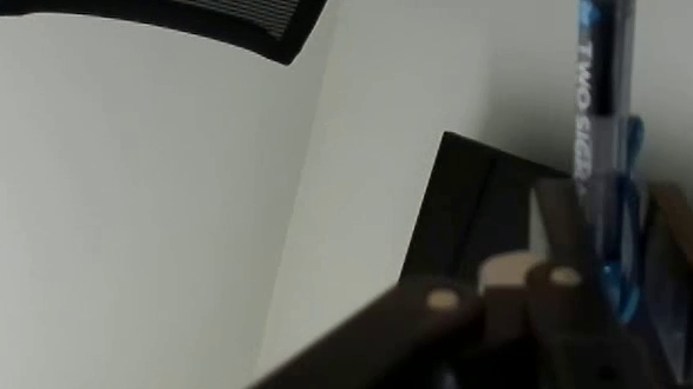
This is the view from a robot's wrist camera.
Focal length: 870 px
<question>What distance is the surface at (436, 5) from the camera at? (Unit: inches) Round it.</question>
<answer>69</answer>
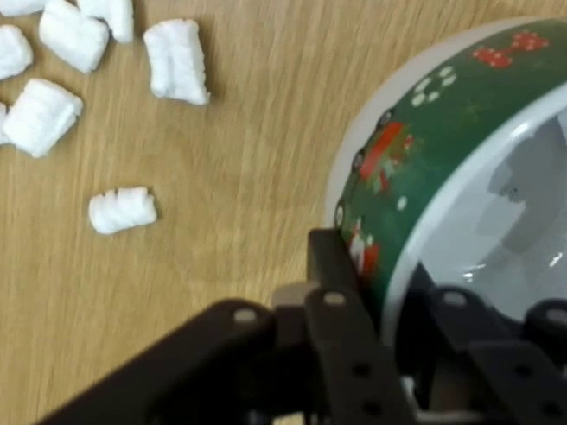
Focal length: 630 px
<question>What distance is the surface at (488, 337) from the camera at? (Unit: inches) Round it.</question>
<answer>5</answer>
